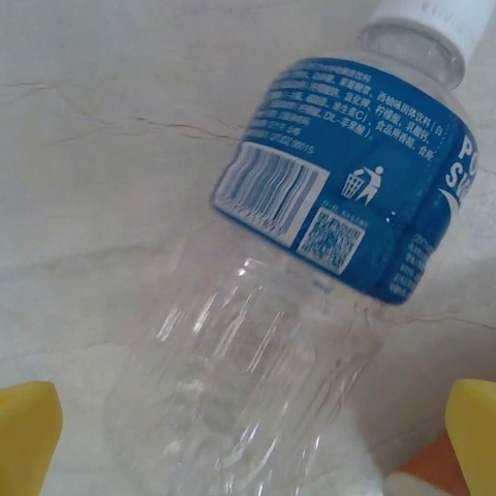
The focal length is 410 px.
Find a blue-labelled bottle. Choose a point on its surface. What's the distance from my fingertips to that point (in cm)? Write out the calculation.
Where the fingertips would meet: at (252, 402), depth ≈ 9.3 cm
Blue-labelled bottle: at (343, 186), depth ≈ 9.1 cm
Forward = object depth - fingertip depth = 9.1 - 9.3 = -0.2 cm
Right of the fingertips ≈ 2.0 cm
Down from the fingertips ≈ -4.9 cm
Distance = √(forward² + right² + down²) = √((-0.2)² + 2.0² + (-4.9)²) = 5.3 cm
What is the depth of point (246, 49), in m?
0.152
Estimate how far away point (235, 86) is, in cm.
15.3
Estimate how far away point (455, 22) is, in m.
0.104
